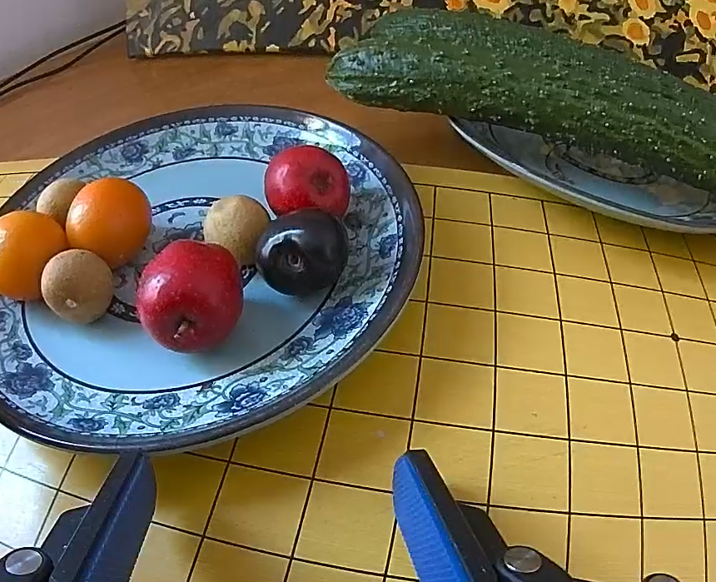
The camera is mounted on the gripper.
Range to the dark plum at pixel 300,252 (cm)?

14.8 cm

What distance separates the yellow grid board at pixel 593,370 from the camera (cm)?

15.0 cm

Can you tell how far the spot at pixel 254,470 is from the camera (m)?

0.128 m

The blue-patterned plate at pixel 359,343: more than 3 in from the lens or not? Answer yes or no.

yes

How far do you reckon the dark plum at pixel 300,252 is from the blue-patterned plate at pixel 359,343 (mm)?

33 mm

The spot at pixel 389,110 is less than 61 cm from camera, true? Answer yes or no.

yes

